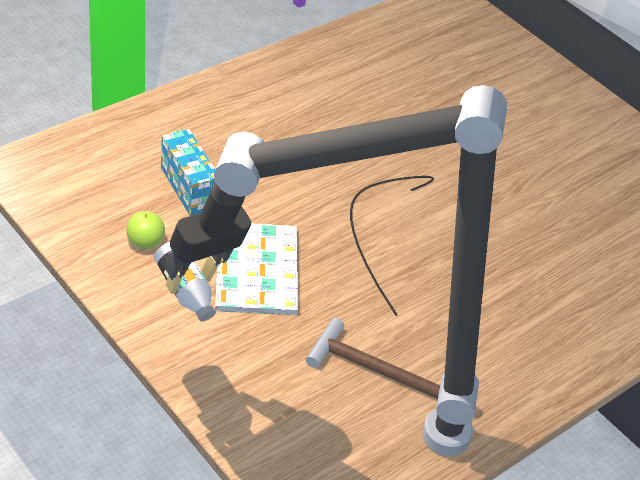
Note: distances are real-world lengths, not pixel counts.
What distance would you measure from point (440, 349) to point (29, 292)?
1.624m

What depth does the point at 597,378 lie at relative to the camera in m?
2.349

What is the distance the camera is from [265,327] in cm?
235.4

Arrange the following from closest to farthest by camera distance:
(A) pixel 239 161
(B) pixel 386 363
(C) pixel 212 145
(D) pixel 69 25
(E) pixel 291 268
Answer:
(A) pixel 239 161, (B) pixel 386 363, (E) pixel 291 268, (C) pixel 212 145, (D) pixel 69 25

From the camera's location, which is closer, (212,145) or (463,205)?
(463,205)

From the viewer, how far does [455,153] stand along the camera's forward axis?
9.083 feet

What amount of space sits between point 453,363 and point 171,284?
47.6 centimetres

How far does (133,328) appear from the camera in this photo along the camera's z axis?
2319 mm

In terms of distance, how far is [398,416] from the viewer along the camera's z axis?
88.11 inches

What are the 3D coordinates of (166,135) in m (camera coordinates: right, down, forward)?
(-0.314, -0.214, 2.570)

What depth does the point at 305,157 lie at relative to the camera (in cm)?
177.9

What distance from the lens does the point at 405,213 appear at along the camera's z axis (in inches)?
102.94

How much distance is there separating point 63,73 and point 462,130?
285.1cm

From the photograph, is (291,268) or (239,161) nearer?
(239,161)

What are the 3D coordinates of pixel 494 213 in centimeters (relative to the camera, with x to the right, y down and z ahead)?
(36.7, -5.6, 264.3)

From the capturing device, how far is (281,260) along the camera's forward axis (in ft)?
8.073

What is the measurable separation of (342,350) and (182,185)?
0.502m
